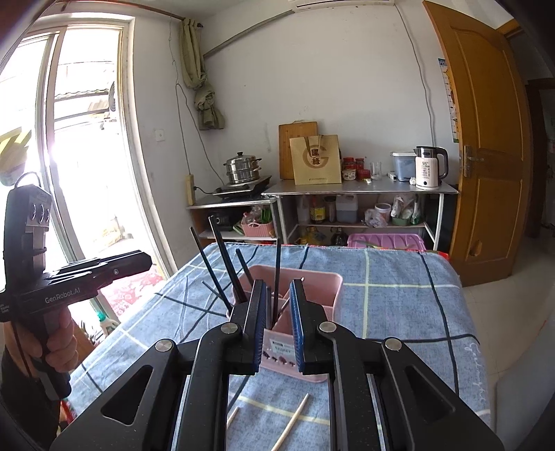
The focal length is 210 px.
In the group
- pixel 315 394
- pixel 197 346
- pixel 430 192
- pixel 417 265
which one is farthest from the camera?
pixel 430 192

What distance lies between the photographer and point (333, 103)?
1.311 m

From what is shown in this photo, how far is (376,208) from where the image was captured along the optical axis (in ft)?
4.592

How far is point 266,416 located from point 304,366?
253mm

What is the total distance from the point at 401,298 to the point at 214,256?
1.834ft

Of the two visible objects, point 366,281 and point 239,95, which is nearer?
point 366,281

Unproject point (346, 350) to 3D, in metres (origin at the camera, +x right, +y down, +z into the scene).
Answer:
(0.025, 0.041, 0.064)

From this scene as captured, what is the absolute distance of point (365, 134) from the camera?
1.323m

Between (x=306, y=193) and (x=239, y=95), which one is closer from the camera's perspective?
(x=306, y=193)

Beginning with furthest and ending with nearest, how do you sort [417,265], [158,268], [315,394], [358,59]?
[158,268] > [358,59] > [417,265] > [315,394]

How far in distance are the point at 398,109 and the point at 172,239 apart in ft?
6.219

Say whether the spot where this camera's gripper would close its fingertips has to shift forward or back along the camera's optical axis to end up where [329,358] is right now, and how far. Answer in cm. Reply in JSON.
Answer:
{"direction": "back", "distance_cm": 6.4}

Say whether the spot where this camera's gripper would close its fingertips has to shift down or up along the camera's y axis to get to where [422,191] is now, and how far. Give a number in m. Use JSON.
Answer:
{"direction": "up", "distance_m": 0.257}

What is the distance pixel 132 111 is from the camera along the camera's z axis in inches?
40.15

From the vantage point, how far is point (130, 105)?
1004 mm

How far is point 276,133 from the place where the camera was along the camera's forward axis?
1.566m

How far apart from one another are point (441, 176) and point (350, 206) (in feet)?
2.291

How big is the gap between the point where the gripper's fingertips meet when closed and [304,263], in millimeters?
428

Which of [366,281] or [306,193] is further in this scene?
[306,193]

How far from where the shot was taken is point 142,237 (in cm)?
148.0

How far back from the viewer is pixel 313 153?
1.274 meters

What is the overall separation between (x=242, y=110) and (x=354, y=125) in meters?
0.913

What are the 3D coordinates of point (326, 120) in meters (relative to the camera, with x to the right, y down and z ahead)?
(0.376, -0.831, 1.387)

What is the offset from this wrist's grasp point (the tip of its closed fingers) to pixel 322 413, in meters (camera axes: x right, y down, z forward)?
(0.062, 0.205, 0.076)

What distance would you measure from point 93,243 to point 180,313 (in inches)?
150.86

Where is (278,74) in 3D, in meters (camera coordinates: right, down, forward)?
(0.017, -1.241, 1.341)

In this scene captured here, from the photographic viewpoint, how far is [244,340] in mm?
73
